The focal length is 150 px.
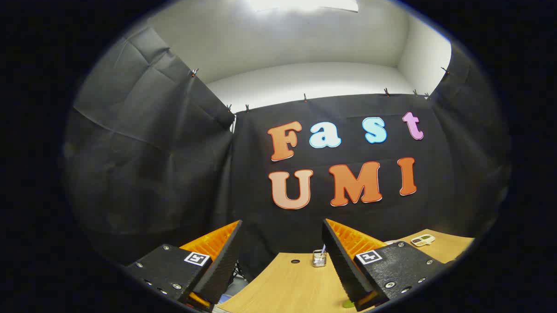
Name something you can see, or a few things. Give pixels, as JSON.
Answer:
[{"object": "wooden worktop", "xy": [284, 287]}, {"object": "small mesh pen holder", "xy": [319, 258]}]

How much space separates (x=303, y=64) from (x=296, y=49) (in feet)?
1.34

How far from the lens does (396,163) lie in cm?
86.1

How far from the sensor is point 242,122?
1.31m

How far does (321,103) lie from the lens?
119.9 centimetres

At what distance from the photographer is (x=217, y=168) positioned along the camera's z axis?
979mm

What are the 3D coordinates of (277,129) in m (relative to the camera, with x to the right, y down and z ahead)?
(-0.006, -0.251, 1.200)

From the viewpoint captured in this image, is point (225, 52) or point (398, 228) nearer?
point (398, 228)

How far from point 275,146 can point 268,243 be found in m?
0.83

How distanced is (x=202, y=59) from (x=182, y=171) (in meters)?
2.58

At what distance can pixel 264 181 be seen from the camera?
1.06 meters

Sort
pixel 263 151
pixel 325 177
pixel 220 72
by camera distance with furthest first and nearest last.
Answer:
pixel 220 72 > pixel 263 151 > pixel 325 177

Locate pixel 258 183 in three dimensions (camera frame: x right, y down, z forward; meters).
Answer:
(-0.141, 0.219, 1.059)

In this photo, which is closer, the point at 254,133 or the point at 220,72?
the point at 254,133

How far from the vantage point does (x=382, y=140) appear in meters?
0.95

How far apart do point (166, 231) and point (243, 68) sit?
9.790ft

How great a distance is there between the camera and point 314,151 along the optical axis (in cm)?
105.0

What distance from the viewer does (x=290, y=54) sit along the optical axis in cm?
208.7
